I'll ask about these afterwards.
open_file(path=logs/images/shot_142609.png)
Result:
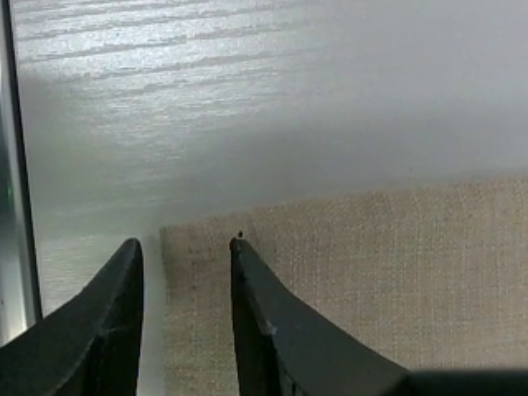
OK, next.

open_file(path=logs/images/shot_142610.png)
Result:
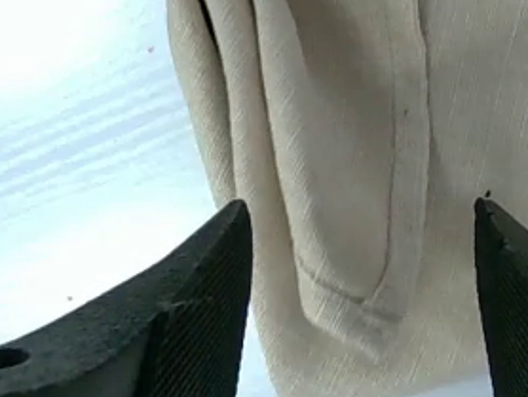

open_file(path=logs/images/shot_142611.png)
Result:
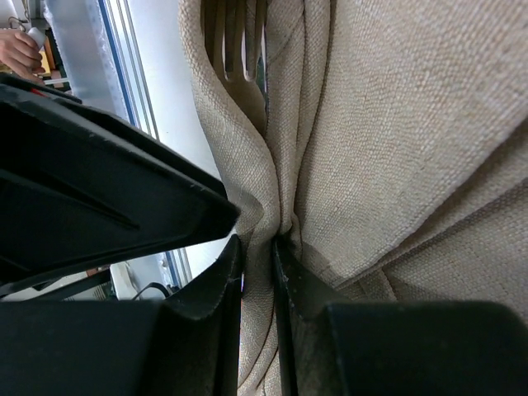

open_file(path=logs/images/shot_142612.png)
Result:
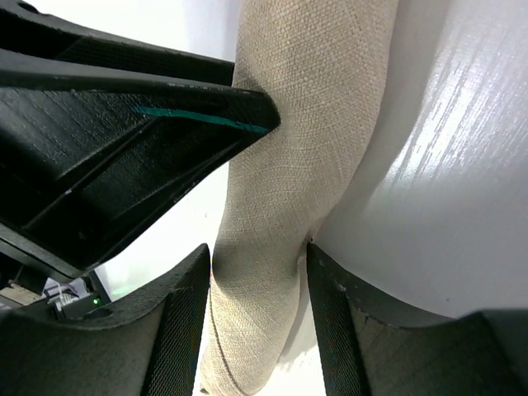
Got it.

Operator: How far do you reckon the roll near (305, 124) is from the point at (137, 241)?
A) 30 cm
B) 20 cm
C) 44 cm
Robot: A) 30 cm
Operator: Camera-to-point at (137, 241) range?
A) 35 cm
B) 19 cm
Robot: A) 35 cm
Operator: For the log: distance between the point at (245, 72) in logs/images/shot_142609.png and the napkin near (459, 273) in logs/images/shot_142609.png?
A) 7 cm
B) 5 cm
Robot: A) 7 cm
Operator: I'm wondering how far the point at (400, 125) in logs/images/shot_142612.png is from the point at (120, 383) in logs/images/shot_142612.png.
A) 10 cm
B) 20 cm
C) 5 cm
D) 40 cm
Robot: A) 10 cm
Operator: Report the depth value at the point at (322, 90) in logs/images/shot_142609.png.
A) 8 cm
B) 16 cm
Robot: B) 16 cm
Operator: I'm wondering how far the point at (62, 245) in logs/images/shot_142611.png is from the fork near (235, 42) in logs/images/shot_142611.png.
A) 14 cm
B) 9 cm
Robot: B) 9 cm
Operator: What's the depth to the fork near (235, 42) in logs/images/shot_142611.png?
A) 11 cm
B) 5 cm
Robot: A) 11 cm
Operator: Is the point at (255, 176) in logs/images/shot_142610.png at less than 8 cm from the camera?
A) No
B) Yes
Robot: A) No
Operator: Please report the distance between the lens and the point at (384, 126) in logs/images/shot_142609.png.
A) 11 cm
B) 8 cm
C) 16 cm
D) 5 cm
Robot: C) 16 cm
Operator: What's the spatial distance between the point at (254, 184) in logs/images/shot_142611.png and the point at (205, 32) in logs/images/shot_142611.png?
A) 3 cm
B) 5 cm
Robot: B) 5 cm
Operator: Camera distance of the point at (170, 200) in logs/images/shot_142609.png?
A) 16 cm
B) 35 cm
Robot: A) 16 cm
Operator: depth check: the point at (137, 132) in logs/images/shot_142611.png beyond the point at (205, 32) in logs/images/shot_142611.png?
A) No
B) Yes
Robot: B) Yes
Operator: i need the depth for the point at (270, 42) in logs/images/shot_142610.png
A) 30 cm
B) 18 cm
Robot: B) 18 cm
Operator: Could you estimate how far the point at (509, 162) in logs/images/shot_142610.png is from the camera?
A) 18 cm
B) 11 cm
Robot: A) 18 cm
